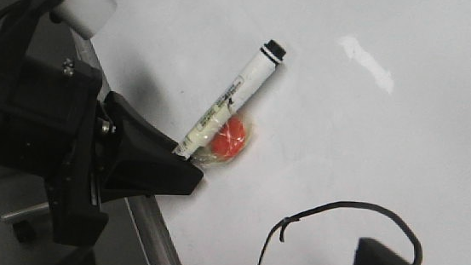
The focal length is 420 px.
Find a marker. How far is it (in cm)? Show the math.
Location: (260, 68)
Edges: (184, 157), (279, 45)
Apparent size = √((279 - 184)² + (157 - 45)²) = 147 px
Real size ≈ 9.7 cm
Distance = focal length × real size / apparent size = 420 × 9.7 / 147 = 27.7 cm
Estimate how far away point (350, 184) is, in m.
0.23
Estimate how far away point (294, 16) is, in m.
0.27
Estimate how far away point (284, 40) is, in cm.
27.1
